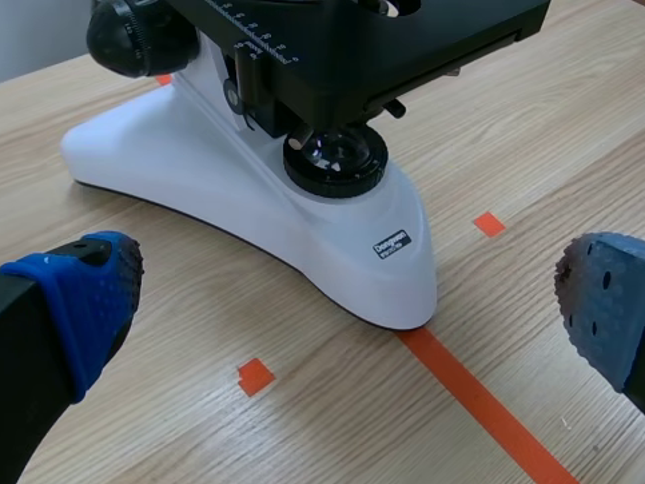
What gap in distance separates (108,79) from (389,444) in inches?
16.83

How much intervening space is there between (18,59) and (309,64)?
1392mm

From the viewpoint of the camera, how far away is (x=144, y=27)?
0.982 ft

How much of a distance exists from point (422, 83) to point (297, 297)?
0.181 meters

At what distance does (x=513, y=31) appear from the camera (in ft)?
0.805

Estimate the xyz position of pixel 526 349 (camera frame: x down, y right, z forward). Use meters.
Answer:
(0.071, 0.134, 0.344)

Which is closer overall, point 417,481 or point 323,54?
point 323,54

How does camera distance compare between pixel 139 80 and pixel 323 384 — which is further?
pixel 139 80

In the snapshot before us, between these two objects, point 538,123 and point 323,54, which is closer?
point 323,54

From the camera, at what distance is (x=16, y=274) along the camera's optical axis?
0.086 m

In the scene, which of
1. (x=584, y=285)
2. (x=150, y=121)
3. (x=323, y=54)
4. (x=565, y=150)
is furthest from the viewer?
(x=565, y=150)

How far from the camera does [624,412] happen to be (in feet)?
1.049

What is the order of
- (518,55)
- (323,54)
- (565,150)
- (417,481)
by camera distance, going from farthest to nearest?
(518,55)
(565,150)
(417,481)
(323,54)

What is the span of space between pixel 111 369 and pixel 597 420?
0.299 metres

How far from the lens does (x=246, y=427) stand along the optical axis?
11.89 inches

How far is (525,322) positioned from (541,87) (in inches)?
11.43

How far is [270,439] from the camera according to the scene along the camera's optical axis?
0.298 m

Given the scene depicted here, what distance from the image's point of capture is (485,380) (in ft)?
1.080

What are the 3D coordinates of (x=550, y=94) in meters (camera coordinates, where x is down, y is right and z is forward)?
(-0.147, 0.227, 0.532)

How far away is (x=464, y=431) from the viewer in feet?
1.009

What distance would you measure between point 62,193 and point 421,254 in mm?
285

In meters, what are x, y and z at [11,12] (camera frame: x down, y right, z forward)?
(-0.548, -0.744, 1.242)

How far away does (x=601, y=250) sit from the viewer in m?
0.100
